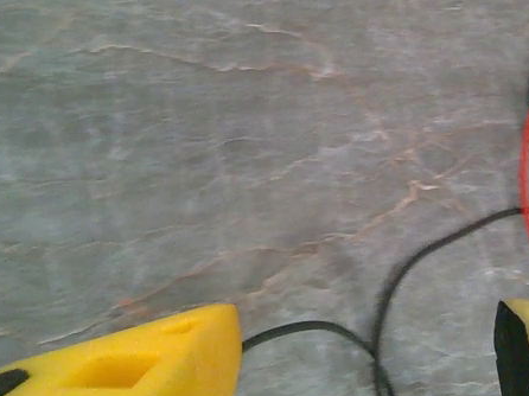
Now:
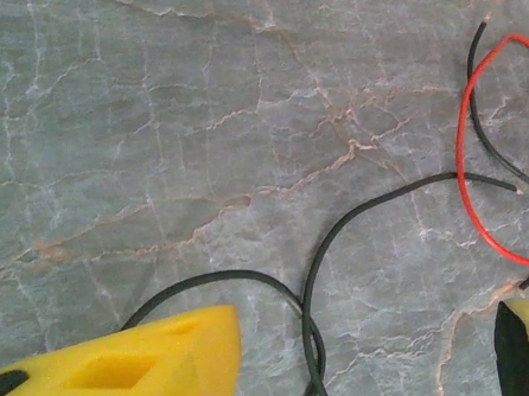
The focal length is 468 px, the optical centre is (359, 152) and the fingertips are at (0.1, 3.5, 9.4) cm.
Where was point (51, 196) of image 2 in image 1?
[133, 253]
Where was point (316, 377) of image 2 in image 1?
out of view
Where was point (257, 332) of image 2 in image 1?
[329, 381]
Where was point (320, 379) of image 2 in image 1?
out of view
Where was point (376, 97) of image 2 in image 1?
[436, 136]
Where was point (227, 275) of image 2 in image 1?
[298, 327]
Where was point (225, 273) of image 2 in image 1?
[296, 325]
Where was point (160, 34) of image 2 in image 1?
[226, 90]
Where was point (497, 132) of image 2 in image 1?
out of view
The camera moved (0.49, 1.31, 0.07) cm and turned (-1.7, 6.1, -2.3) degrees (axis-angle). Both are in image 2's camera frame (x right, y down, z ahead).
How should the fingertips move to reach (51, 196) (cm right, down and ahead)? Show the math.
Same point in image 1: (133, 253)
Lens distortion: small
With the camera's turn undone = (133, 253) rotated by (1.7, -6.1, 2.3) degrees = (66, 234)
Disparity in y = 234 − 196 = 38 px
Pixels from centre = 234 − 152 = 82 px
Depth = (focal length × move down − pixels from centre × move ahead) ÷ disparity = (468 × 1.31 − 82 × 0.07) ÷ 38 = (613.08 − 5.74) ÷ 38 = 607.34 ÷ 38 = 16.0 cm
Right of the camera ≈ -10.7 cm
Down from the camera ≈ 1.5 cm
From the fingertips = (right, down, depth) − fingertips = (-10.7, 1.5, 16.0) − (0.1, 3.5, 9.4) = (-10.8, -2.0, 6.6) cm
If I closed now, would that point be between the fingertips? no
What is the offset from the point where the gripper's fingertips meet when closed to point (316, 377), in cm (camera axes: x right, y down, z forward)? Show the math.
Same point in image 1: out of view, so can't triangulate
Depth ≈ 17.6 cm
Right of the camera = (x − centre x) × depth ÷ focal length = (316 − 359) × 17.6 ÷ 468 = -1.6 cm
Down from the camera = (y − centre y) × depth ÷ focal length = (377 − 152) × 17.6 ÷ 468 = 8.5 cm
From the fingertips = (right, down, depth) − fingertips = (-1.6, 8.5, 17.6) − (0.1, 3.5, 9.4) = (-1.7, 5.0, 8.2) cm
If I closed now, would that point be between the fingertips? no
